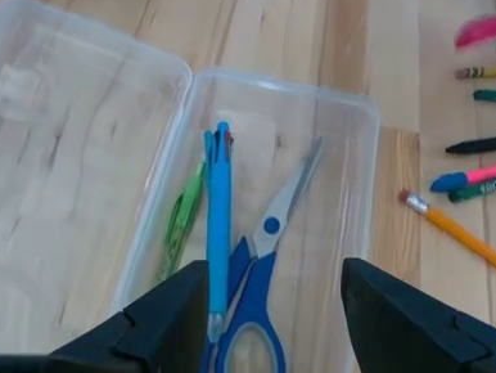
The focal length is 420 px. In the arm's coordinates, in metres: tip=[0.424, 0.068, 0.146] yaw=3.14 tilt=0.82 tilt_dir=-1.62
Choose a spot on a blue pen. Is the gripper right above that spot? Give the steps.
Blue pen: at (217, 216)
Spot straight below the gripper: (246, 355)
Offset right in the image ≈ -0.018 m
Offset up in the image ≈ 0.079 m
Image right, in the arm's axes = (cos(yaw), sin(yaw)) = (cos(3.14), sin(3.14)) = (-1.000, 0.002)
Image up, in the arm's axes = (-sin(yaw), cos(yaw)) = (-0.002, -1.000)
Move = offset right × image right + offset up × image up = -0.018 × (-1.000, 0.002) + 0.079 × (-0.002, -1.000) = (0.018, -0.079) m
New position = tip + move = (0.424, 0.068) + (0.018, -0.079) = (0.442, -0.011) m
Distance to move = √(0.018² + (-0.079)²) = 0.081 m
Lined up (within 0.02 m)? 0.081 ≥ 0.02, so no
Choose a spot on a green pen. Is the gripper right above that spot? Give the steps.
Green pen: at (183, 216)
Spot straight below the gripper: (246, 355)
Offset right in the image ≈ -0.040 m
Offset up in the image ≈ 0.083 m
Image right, in the arm's axes = (cos(yaw), sin(yaw)) = (cos(3.14), sin(3.14)) = (-1.000, 0.002)
Image up, in the arm's axes = (-sin(yaw), cos(yaw)) = (-0.002, -1.000)
Move = offset right × image right + offset up × image up = -0.040 × (-1.000, 0.002) + 0.083 × (-0.002, -1.000) = (0.040, -0.083) m
New position = tip + move = (0.424, 0.068) + (0.040, -0.083) = (0.464, -0.015) m
Distance to move = √(0.040² + (-0.083)²) = 0.092 m
Lined up (within 0.02 m)? 0.092 ≥ 0.02, so no
